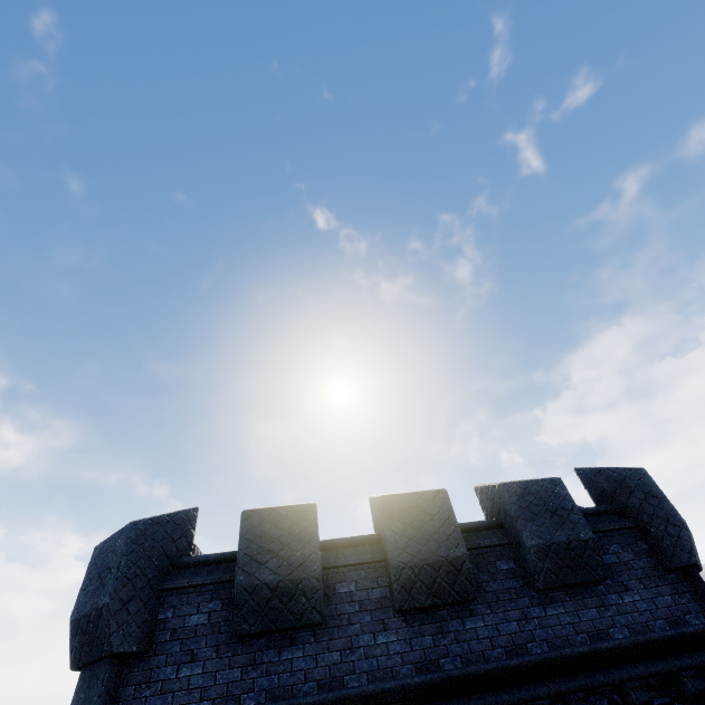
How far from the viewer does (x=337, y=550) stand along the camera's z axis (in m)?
6.65

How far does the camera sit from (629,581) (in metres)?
6.54

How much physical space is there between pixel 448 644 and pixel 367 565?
1.68m

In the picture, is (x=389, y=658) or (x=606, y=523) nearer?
(x=389, y=658)

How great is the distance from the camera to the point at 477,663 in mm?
5574

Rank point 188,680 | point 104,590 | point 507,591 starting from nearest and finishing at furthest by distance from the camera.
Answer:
1. point 188,680
2. point 104,590
3. point 507,591

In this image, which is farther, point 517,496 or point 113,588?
point 517,496

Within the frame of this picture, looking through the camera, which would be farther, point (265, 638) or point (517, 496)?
point (517, 496)

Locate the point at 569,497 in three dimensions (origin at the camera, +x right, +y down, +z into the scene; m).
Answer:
(4.30, 2.92, 7.09)

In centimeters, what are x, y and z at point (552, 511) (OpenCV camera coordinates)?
(385, 309, 687)

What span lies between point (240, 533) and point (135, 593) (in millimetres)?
1735

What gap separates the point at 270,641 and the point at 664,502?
25.7 feet

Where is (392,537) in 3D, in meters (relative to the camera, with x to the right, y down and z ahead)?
(0.71, 3.31, 6.31)

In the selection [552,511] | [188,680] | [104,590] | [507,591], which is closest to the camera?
[188,680]

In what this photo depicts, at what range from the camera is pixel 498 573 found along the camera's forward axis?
6488 mm

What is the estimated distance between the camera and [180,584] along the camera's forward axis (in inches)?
235

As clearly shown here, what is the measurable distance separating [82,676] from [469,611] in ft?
20.2

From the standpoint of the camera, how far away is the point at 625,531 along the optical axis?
7.19 m

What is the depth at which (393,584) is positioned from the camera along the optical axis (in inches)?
234

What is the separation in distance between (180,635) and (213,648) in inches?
22.9

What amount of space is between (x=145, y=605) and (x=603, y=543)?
832 centimetres

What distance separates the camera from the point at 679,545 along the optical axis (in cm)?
672

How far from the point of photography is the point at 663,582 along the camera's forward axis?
6.56 metres
